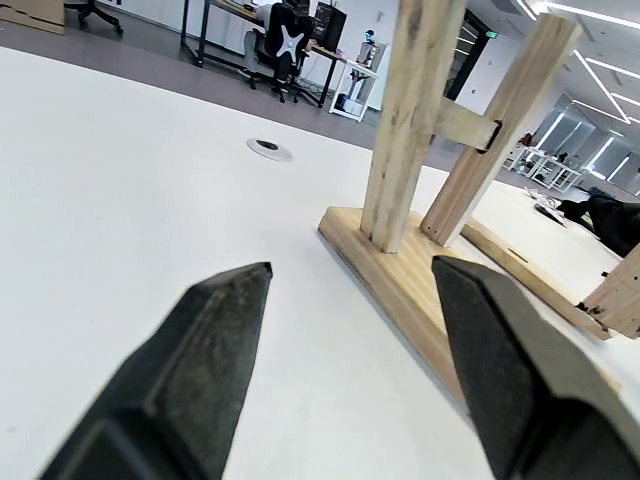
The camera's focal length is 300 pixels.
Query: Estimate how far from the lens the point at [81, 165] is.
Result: Around 0.238 metres
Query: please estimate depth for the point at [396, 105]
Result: Around 0.203 metres
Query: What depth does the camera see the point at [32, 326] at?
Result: Around 0.137 metres
